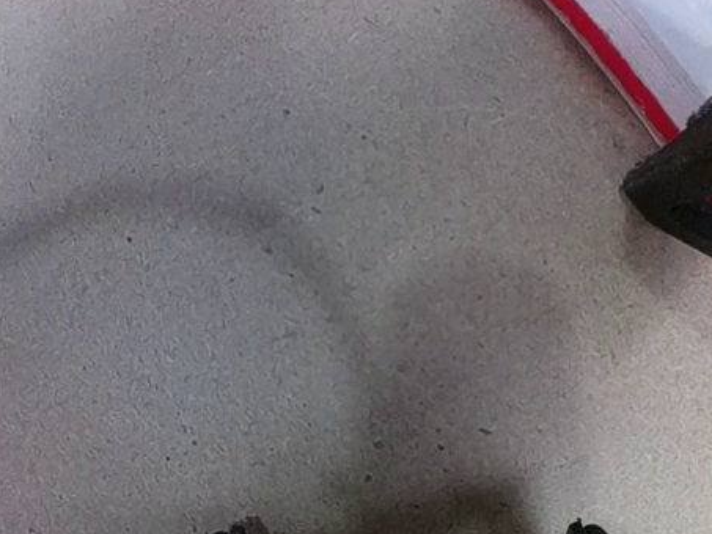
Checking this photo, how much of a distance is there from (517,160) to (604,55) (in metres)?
0.039

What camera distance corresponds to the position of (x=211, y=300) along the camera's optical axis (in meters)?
0.108

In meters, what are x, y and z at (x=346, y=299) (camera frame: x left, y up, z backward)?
(0.002, -0.006, -0.110)

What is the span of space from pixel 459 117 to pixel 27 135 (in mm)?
100

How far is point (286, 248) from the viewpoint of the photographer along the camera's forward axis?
0.111m

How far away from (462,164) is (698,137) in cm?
5.1

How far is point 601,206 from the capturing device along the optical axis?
0.385ft

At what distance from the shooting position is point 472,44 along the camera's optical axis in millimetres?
123

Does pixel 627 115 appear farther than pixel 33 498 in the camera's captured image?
Yes

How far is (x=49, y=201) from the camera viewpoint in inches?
4.33

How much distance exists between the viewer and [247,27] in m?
0.121

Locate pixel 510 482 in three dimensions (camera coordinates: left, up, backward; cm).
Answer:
(-3.1, -4.4, -10.4)

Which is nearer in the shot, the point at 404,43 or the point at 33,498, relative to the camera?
the point at 33,498

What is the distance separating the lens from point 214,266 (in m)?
0.109

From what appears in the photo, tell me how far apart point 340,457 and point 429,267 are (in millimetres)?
42

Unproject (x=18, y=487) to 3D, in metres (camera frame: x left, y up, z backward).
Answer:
(0.073, -0.046, -0.097)

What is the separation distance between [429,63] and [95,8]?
8.5 cm

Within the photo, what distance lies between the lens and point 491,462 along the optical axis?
4.12 inches

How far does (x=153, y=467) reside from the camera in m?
0.100

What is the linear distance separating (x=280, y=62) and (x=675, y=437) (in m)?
0.124
